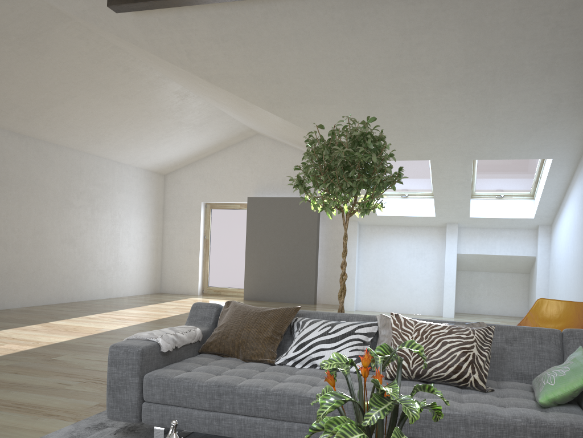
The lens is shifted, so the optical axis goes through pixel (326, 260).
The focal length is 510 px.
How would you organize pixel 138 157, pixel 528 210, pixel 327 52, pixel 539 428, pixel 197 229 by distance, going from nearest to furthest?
pixel 539 428
pixel 327 52
pixel 528 210
pixel 138 157
pixel 197 229

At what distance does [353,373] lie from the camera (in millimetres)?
2734

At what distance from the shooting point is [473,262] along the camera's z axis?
9.62 meters

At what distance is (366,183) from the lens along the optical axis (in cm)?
328

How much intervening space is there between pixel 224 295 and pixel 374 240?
13.2 feet

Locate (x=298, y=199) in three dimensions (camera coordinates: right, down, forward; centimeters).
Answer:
(-59, -129, 1068)

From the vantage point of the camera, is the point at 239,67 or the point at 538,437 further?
the point at 239,67

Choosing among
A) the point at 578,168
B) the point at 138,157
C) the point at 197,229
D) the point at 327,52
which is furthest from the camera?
the point at 197,229

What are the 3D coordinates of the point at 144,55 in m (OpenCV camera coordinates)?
(-2.32, -2.62, 6.45)

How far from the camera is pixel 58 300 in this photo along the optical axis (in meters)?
8.92

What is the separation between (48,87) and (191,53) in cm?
256

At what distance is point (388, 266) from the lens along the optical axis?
380 inches

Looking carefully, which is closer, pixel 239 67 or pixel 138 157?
pixel 239 67

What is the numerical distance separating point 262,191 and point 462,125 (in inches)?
224

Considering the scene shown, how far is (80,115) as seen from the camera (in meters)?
8.07

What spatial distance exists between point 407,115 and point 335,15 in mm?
1759

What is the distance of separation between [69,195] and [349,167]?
7.48 m

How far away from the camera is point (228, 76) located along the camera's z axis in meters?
6.24

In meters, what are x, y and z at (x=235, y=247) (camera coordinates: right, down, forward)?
(-2.10, -0.30, 11.64)

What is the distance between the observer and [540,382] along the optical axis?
2.41m

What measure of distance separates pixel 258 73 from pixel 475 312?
251 inches

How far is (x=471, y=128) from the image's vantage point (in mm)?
6536

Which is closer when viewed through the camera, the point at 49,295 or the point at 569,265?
the point at 569,265
